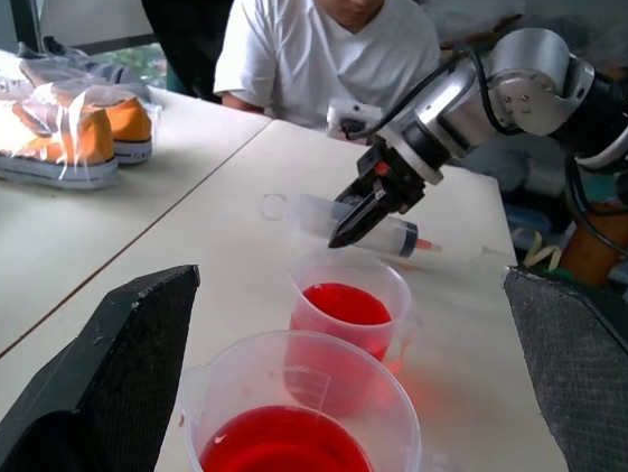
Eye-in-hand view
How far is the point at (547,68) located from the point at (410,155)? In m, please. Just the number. 0.118
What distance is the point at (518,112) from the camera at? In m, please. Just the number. 0.340
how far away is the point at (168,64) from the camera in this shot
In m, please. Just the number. 1.239
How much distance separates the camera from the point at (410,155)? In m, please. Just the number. 0.385
